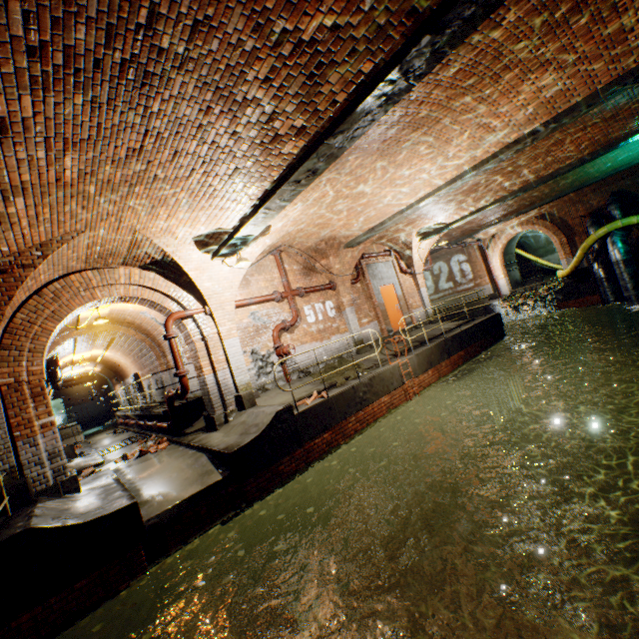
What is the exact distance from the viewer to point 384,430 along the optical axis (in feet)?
30.1

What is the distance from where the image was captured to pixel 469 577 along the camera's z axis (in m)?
7.62

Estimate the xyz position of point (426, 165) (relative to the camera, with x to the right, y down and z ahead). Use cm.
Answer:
(255, -367, 760)

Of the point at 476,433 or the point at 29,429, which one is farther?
the point at 476,433

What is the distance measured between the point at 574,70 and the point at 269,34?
5.60 m

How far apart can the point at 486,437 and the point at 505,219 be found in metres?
10.9

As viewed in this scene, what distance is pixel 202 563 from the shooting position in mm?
5859

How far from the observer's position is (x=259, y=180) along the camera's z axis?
559 centimetres

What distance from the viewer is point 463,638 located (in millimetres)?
6406

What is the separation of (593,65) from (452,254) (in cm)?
1892

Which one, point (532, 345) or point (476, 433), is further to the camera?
point (532, 345)

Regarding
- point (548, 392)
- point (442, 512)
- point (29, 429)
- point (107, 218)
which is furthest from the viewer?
point (548, 392)

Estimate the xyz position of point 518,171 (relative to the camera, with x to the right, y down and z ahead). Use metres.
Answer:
(6.45, -4.80, 10.34)

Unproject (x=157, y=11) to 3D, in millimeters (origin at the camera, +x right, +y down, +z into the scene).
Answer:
(-1435, -2725, 2826)

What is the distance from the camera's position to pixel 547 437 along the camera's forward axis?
12.5 meters

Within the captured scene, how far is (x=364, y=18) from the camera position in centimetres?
327

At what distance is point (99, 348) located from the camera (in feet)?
59.0

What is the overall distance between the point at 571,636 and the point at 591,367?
49.1ft

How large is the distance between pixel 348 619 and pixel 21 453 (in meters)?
7.53

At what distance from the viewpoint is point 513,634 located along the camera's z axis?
6.32m

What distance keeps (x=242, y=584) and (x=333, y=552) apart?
216cm

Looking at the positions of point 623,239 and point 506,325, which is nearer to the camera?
point 623,239

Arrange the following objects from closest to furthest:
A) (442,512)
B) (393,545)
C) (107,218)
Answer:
(107,218), (393,545), (442,512)
